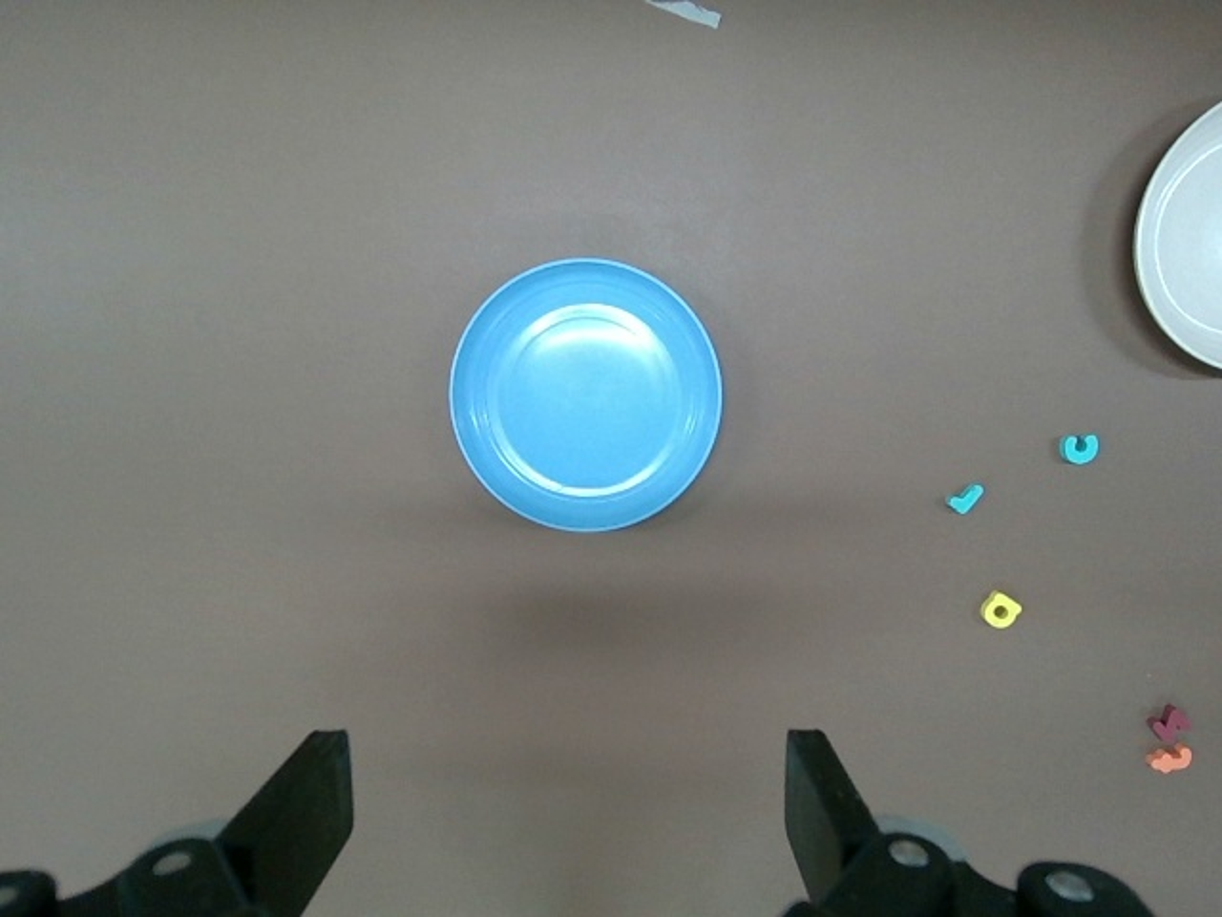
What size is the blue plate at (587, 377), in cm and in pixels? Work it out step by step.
True size ≈ 19.6 cm
Edges: (586, 258), (586, 530)
Size in the image = 530 - 258 = 272 px
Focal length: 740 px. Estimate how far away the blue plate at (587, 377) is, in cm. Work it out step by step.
Distance from the camera = focal length * true size / size in the image = 740 * 19.6 / 272 = 53.3 cm
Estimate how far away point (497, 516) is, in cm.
57.3
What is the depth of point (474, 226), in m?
0.541
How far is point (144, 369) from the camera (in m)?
0.563
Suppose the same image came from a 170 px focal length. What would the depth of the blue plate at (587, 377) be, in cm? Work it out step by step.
Distance from the camera = focal length * true size / size in the image = 170 * 19.6 / 272 = 12.3 cm
